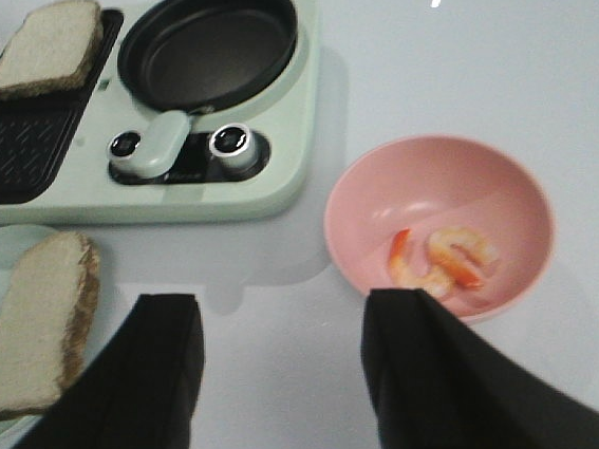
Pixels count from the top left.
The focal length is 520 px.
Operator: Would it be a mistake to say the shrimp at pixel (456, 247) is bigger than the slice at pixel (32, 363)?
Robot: Yes
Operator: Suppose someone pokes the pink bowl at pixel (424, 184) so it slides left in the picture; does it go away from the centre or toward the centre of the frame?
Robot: Toward the centre
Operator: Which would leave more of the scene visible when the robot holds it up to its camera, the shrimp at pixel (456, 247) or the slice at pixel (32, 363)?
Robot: The shrimp
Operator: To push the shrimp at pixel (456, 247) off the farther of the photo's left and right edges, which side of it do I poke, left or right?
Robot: Right
